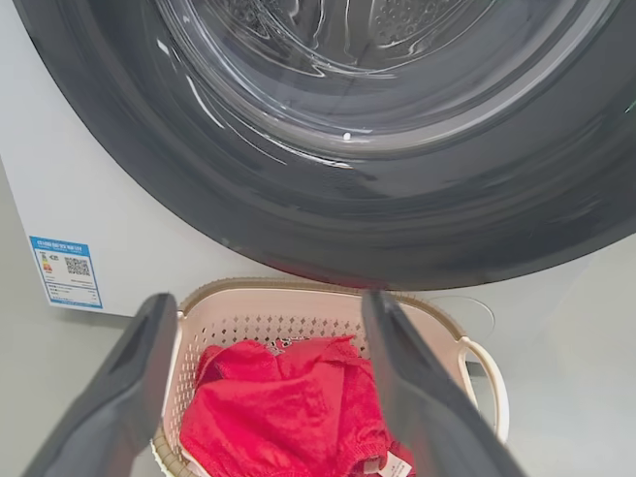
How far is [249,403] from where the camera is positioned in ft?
1.288

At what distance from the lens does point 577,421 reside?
0.620 metres

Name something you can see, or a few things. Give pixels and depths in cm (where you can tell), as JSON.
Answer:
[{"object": "door", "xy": [416, 213]}, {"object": "machine", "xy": [47, 173], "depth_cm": 39.3}]

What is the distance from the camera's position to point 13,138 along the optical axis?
1.198 feet

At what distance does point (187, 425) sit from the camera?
1.245 feet

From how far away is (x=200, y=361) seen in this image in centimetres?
43.2

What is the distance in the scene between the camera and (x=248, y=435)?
0.389 meters

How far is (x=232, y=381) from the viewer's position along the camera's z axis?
401mm

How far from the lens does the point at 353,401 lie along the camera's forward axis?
41.7 centimetres
